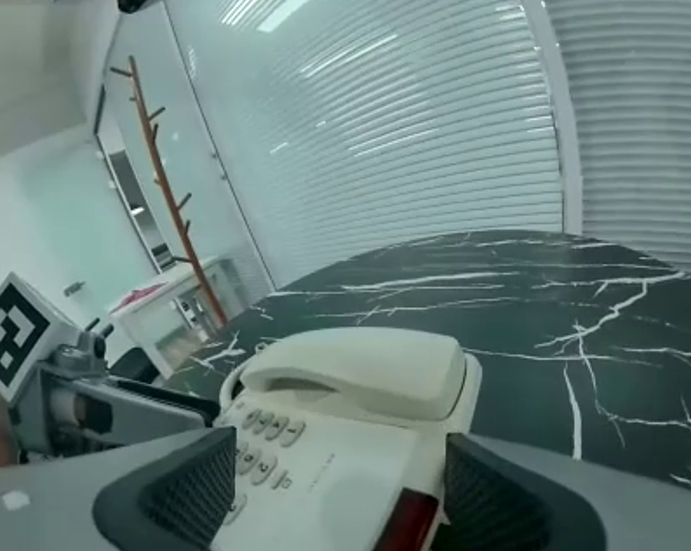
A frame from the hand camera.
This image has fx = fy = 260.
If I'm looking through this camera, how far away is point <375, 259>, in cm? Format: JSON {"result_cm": 60.6}
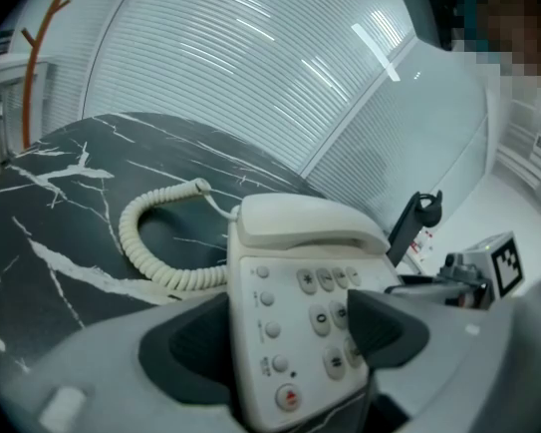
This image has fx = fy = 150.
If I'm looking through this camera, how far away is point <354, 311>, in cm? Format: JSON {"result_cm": 7.6}
